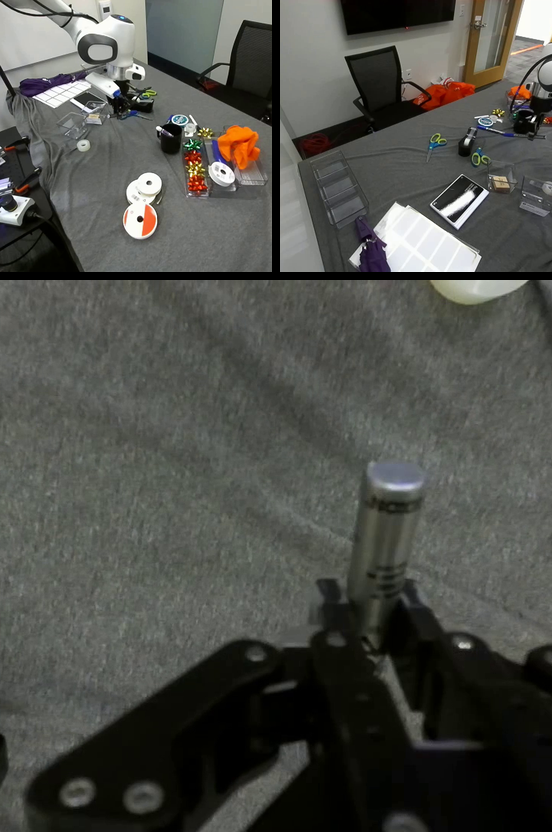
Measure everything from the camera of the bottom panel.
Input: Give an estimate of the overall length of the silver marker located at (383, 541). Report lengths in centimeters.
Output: ~4.7 cm
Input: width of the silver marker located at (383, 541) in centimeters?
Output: ~1.5 cm
